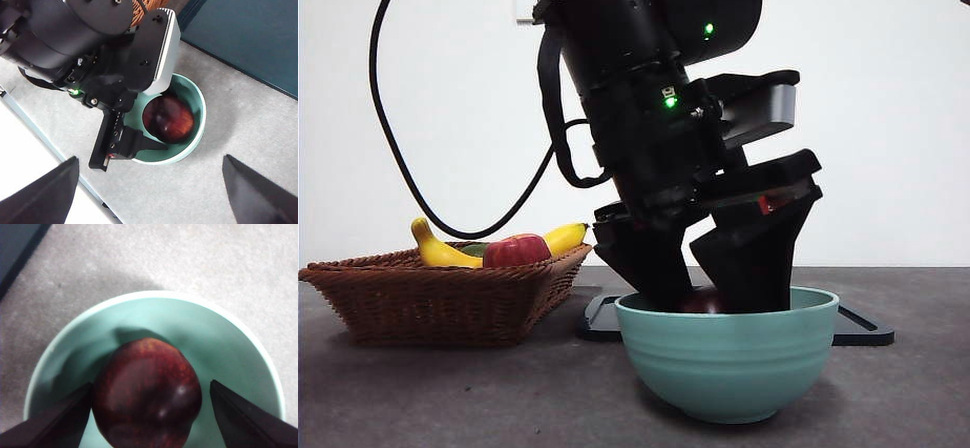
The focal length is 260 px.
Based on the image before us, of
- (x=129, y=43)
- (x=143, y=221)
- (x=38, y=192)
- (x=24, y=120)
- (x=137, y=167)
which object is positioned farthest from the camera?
(x=24, y=120)

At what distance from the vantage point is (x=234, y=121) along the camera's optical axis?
1.115 feet

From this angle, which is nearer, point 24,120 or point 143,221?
point 143,221

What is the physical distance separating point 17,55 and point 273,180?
11.28 inches

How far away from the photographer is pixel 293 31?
347 millimetres

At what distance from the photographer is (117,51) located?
0.22 m

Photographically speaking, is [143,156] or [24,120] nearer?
[143,156]

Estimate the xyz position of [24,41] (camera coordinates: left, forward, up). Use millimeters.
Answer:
(83, 177, 47)

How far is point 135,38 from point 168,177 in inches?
8.02

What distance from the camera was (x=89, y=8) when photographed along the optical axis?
0.16 metres

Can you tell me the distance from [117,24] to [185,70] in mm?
227

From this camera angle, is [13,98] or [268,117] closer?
[268,117]

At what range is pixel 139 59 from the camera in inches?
7.82

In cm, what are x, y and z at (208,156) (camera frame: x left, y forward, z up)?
(-7.6, 33.8, -5.6)

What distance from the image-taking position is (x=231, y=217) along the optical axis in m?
0.31

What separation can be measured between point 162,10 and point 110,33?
5.4cm

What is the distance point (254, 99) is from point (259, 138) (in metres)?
0.05

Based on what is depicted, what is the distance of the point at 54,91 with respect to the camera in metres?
0.47

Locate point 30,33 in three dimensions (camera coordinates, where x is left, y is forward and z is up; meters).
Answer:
(0.077, 0.171, 0.051)

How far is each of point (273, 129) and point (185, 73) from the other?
14.0 cm

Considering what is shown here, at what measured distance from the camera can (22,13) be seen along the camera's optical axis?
0.527ft

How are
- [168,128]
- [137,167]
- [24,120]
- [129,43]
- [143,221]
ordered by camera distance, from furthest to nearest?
1. [24,120]
2. [137,167]
3. [143,221]
4. [168,128]
5. [129,43]

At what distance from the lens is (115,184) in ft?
1.22
